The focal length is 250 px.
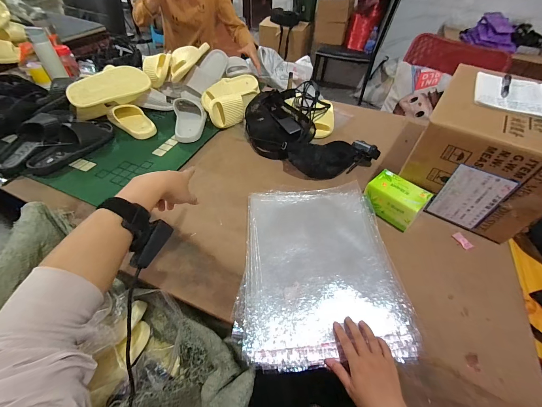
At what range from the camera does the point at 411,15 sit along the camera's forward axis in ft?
5.861

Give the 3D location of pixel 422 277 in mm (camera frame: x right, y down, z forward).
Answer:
(335, 164, 548)

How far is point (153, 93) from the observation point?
90.9cm

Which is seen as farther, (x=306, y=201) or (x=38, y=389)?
(x=306, y=201)

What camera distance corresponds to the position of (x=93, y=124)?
2.667 feet

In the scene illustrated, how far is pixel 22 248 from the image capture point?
48.9 cm

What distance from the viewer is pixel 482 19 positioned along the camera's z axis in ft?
4.988

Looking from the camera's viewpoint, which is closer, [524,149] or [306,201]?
[524,149]

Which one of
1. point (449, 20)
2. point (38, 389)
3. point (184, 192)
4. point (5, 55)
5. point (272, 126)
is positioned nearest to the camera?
point (38, 389)

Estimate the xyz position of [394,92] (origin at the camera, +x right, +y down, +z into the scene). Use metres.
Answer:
(0.621, -0.556, 1.243)

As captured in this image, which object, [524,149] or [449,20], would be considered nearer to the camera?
[524,149]

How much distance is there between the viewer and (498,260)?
564mm

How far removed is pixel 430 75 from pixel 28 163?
5.119 ft

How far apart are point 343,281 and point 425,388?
0.211 m

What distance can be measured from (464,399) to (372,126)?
0.791m

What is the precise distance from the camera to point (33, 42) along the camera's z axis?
2.900 feet

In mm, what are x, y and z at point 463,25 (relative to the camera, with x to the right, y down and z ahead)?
(1277, -1181, 1643)

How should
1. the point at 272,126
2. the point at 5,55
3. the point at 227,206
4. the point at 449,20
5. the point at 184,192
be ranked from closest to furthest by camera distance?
the point at 184,192 → the point at 227,206 → the point at 272,126 → the point at 5,55 → the point at 449,20

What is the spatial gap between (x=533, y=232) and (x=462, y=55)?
0.916m

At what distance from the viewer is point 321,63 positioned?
7.419 ft

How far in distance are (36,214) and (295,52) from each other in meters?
2.111

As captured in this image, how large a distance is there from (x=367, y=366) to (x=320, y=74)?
244.1 cm

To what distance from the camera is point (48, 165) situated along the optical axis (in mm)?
708
